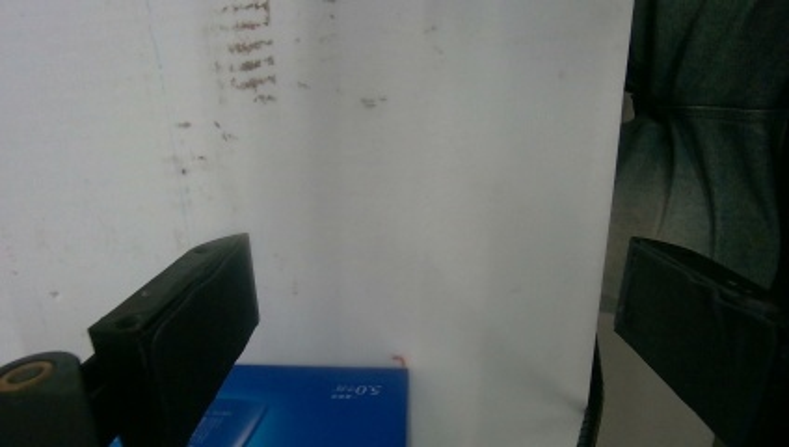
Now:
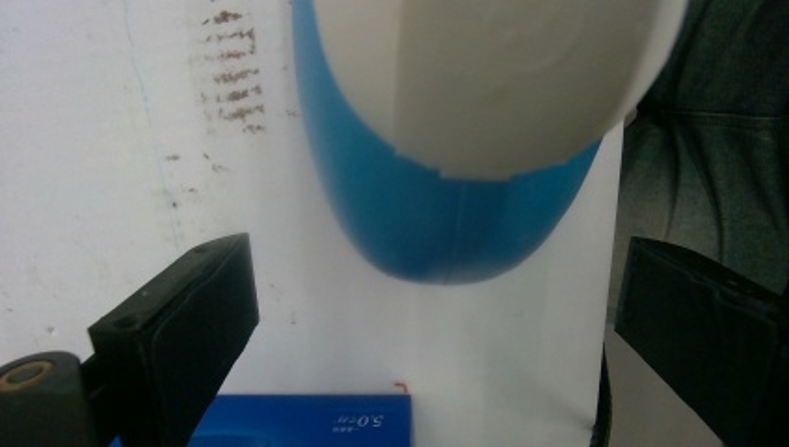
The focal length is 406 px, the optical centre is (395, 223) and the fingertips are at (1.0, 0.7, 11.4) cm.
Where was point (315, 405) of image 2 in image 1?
[314, 375]
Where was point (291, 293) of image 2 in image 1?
[294, 264]
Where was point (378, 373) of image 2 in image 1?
[377, 346]
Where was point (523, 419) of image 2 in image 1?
[517, 400]
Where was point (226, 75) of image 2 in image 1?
[240, 45]
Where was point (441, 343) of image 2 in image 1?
[440, 318]
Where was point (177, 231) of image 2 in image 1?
[185, 198]
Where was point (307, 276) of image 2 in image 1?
[311, 247]
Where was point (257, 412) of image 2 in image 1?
[256, 380]
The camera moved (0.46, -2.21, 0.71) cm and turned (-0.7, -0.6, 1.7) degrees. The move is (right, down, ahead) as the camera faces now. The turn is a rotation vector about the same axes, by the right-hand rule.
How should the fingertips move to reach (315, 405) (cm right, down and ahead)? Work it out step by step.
Same point in image 1: (314, 375)
Lens distortion: small
Without the rotation = (314, 375) rotated by (0.7, 0.6, -1.7) degrees = (323, 371)
Disparity in y = 371 - 405 = -34 px
Pixels from centre = 371 - 223 = 148 px
Depth = (focal length * move down - pixels from centre * move ahead) / disparity = (406 * (-2.21) - 148 * 0.71) / (-34) = (-897.26 - 105.08) / (-34) = -1002.34 / (-34) = 29.5 cm
Right of the camera = (x - centre x) * depth / focal length = (315 - 395) * 29.5 / 406 = -5.8 cm
Down from the camera = (y - centre y) * depth / focal length = (405 - 223) * 29.5 / 406 = 13.2 cm
From the fingertips = (right, down, depth) - fingertips = (-5.8, 13.2, 29.5) - (1.0, 0.7, 11.4) = (-6.8, 12.5, 18.1) cm
Between the fingers? no
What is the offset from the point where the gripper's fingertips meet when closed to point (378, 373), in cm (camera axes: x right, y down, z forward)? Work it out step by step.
Same point in image 1: (377, 346)
Lens distortion: small
Without the rotation = (377, 346) rotated by (0.7, 0.6, -1.7) degrees = (385, 341)
Disparity in y = 341 - 373 = -32 px
Pixels from centre = 341 - 223 = 118 px
Depth = (focal length * move down - pixels from centre * move ahead) / disparity = (406 * (-2.21) - 118 * 0.71) / (-32) = (-897.26 - 83.78) / (-32) = -981.04 / (-32) = 30.7 cm
Right of the camera = (x - centre x) * depth / focal length = (378 - 395) * 30.7 / 406 = -1.3 cm
Down from the camera = (y - centre y) * depth / focal length = (373 - 223) * 30.7 / 406 = 11.3 cm
From the fingertips = (right, down, depth) - fingertips = (-1.3, 11.3, 30.7) - (1.0, 0.7, 11.4) = (-2.3, 10.6, 19.3) cm
Between the fingers? no
